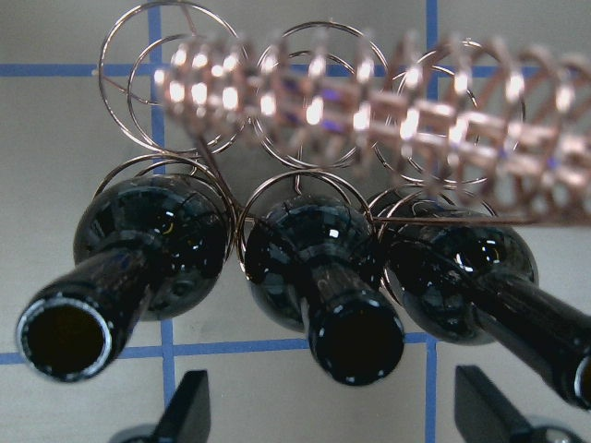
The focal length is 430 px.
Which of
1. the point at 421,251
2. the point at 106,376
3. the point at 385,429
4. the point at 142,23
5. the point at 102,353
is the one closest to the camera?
the point at 102,353

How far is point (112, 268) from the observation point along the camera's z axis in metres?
0.133

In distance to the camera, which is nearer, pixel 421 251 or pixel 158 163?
pixel 421 251

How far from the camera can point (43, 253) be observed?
355mm

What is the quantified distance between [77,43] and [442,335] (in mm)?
346

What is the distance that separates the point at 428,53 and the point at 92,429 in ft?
1.438

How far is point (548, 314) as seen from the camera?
154 mm

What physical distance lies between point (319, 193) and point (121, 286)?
25.6cm

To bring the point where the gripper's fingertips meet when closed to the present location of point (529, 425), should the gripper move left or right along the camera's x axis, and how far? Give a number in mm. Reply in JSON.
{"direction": "right", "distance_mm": 50}

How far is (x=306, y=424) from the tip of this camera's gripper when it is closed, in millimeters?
262

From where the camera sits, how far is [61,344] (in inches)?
4.52

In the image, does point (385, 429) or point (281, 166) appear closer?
point (281, 166)

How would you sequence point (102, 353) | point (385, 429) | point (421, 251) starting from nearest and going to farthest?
point (102, 353), point (421, 251), point (385, 429)

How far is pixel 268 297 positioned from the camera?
0.211 meters

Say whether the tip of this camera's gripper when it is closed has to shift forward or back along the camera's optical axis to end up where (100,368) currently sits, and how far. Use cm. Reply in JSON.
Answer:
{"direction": "back", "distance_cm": 4.3}

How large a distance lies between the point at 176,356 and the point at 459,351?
10.13 inches

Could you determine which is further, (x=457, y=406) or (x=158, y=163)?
(x=158, y=163)

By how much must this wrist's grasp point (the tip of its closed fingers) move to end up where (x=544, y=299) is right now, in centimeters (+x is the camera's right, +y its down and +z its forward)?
(8.2, -2.9, 0.2)

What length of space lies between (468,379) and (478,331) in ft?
0.275

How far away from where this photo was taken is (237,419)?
38.2 centimetres

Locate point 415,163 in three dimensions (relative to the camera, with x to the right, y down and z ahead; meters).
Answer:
(0.101, -0.049, 0.378)

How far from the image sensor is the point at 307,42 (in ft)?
1.178

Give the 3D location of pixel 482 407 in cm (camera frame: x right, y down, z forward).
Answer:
(5.3, 5.5, 12.4)

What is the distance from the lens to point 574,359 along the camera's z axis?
5.32 inches

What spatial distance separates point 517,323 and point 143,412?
13.02 inches

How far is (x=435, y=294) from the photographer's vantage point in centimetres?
22.0

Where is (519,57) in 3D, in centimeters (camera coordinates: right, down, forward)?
(19.4, -14.3, 37.8)
